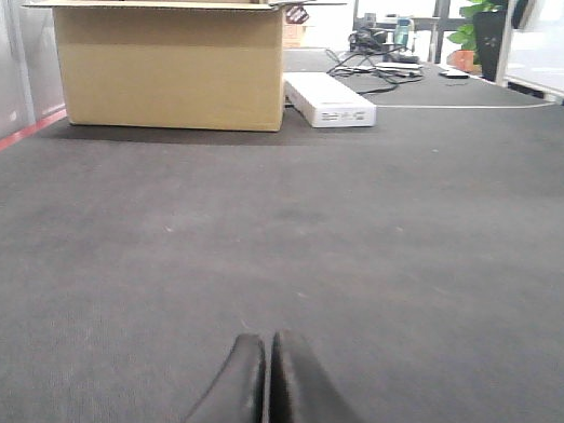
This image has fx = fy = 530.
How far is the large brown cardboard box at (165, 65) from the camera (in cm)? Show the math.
Physical size ≈ 44.5 cm
Opposite edges: (61, 65), (281, 65)
Apparent size = 281 - 61 = 220 px
Distance = focal length * physical size / apparent size = 530 * 44.5 / 220 = 107.2 cm
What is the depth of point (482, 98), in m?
1.503
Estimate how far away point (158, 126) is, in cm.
112.6
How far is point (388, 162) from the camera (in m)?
0.914
